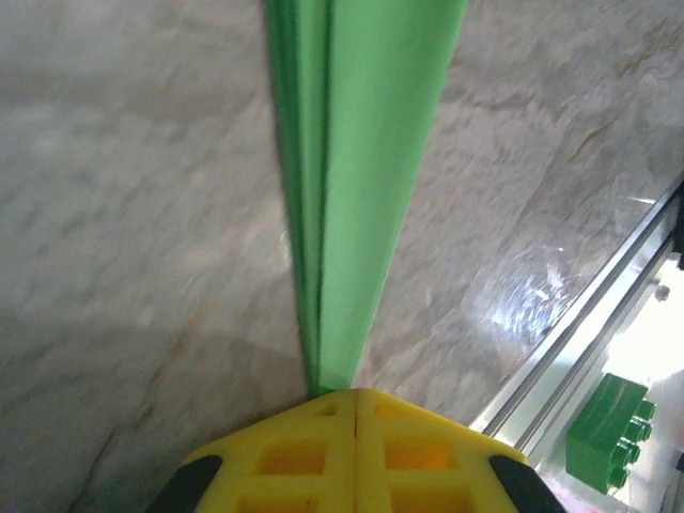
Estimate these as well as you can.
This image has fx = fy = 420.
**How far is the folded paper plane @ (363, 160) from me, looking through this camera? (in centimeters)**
7.7

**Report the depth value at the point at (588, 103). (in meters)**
0.139

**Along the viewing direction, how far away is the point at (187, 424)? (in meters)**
0.069

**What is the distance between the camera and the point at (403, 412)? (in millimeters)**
79

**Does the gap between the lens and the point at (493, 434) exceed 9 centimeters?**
Yes

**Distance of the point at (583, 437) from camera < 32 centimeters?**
Yes

